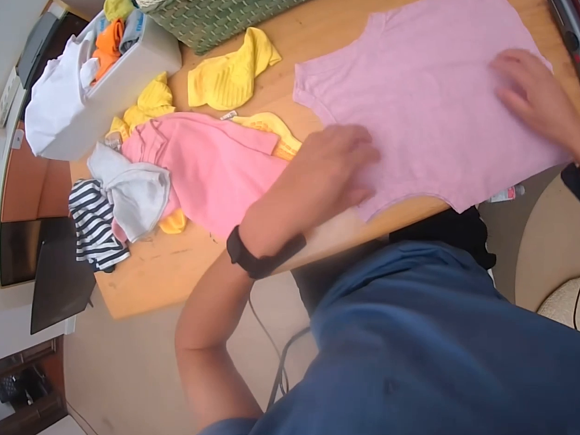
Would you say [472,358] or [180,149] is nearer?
[472,358]

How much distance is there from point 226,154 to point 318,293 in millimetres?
324

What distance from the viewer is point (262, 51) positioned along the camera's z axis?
375 mm

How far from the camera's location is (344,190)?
29.9 cm

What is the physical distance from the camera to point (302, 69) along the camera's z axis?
371 mm

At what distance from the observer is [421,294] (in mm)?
332

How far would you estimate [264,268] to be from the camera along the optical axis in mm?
332

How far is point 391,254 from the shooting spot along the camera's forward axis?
48.0 cm

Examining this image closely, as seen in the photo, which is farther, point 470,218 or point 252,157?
point 470,218

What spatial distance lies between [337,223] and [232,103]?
23.4cm

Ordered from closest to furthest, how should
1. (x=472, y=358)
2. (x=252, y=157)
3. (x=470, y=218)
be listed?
(x=472, y=358) < (x=252, y=157) < (x=470, y=218)

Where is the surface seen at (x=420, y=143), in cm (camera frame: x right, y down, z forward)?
(16.9, -9.7, 33.8)

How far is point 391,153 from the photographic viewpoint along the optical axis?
1.147 ft

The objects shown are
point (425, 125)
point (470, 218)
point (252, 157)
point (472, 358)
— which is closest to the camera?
point (472, 358)

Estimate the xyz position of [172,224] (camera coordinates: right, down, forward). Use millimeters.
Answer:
(-197, 14, 451)

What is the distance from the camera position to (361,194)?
330 mm

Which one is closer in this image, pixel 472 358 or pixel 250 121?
pixel 472 358

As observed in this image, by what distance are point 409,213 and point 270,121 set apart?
0.231 m

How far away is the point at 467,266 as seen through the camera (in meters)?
0.411

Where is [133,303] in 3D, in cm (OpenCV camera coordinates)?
(-34.2, 18.4, 52.9)

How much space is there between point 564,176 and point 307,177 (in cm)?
36.1

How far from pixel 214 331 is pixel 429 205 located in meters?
0.330

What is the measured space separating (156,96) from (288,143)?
10.73 inches
